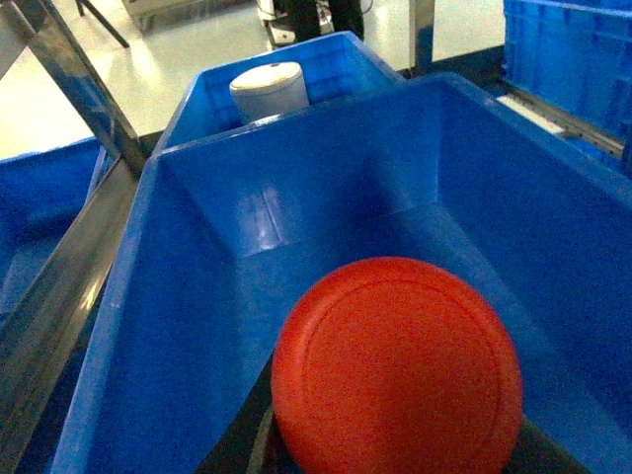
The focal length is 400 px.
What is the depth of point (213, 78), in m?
0.809
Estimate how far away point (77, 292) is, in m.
0.572
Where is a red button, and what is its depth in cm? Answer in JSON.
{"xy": [397, 368], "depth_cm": 6.1}
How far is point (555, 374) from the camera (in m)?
0.340
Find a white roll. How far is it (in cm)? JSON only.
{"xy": [269, 89], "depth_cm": 72.6}
